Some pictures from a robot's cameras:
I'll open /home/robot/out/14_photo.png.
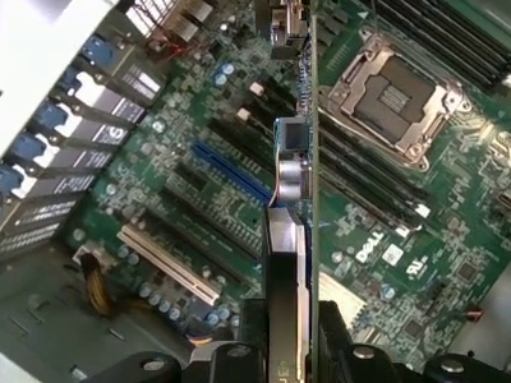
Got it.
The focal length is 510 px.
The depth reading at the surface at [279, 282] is 163 mm.
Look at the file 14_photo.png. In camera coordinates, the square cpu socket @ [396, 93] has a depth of 372 mm.
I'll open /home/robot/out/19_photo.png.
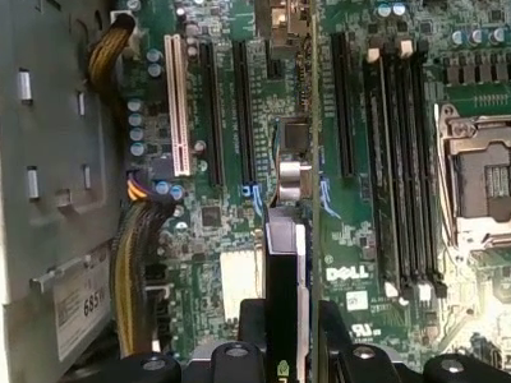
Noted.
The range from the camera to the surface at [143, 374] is 105 mm.
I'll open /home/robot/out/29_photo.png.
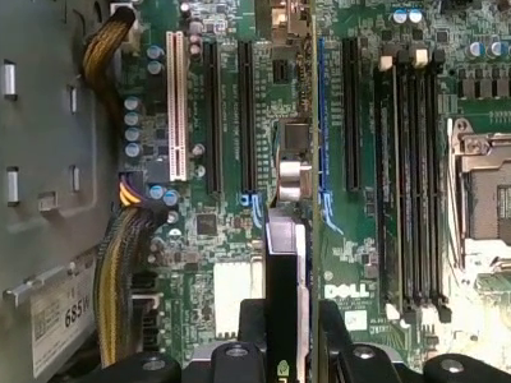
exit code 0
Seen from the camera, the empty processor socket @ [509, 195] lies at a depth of 300 mm.
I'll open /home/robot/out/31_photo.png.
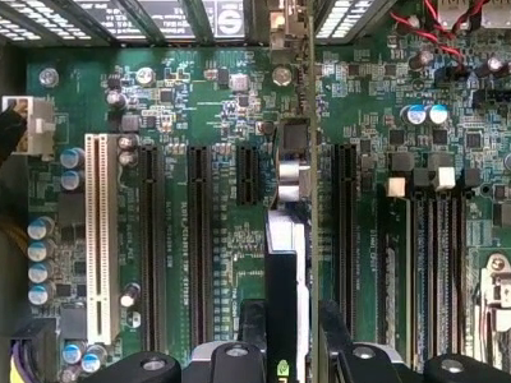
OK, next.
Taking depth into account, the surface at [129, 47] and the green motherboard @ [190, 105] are 36 mm apart.
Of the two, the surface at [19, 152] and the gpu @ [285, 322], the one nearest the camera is the gpu @ [285, 322].
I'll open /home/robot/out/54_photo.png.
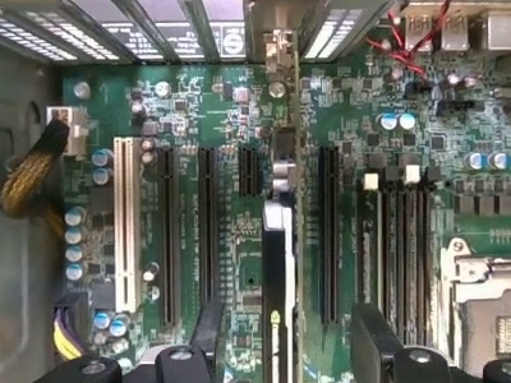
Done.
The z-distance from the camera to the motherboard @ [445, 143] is 257 mm.
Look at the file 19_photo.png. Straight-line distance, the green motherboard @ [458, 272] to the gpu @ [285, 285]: 211 mm.
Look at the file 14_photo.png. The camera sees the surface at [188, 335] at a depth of 362 mm.
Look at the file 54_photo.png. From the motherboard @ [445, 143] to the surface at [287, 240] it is 115 mm.
